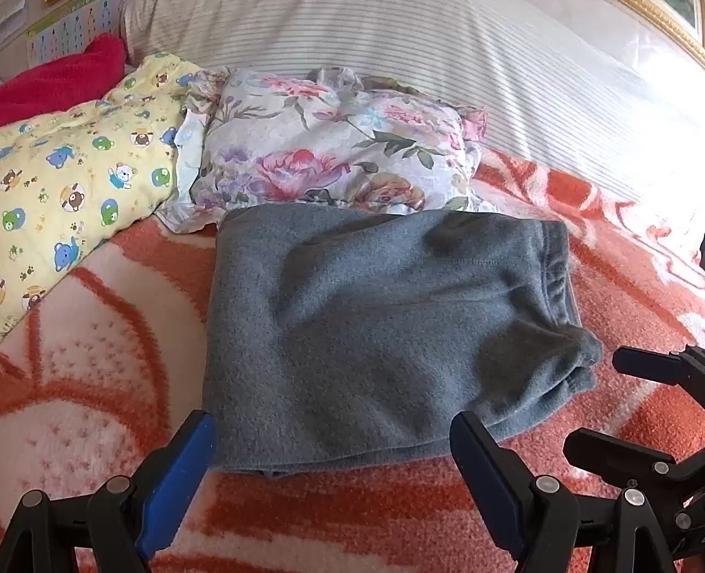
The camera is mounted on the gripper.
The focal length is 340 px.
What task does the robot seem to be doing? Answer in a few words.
Folding a gray cloth item
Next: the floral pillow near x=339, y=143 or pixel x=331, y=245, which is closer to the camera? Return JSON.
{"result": "pixel x=331, y=245"}
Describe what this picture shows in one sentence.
Black robot gripper jaws are in front of a folded gray piece of fabric lying on a red-orange and pale patterned blanket, with a floral pillow and a yellow cartoon-animal print pillow behind it.
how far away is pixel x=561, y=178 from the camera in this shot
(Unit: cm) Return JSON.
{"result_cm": 59.5}
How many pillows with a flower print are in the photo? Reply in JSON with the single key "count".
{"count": 1}
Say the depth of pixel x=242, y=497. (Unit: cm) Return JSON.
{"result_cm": 18.9}
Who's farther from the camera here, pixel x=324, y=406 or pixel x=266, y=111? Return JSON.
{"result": "pixel x=266, y=111"}
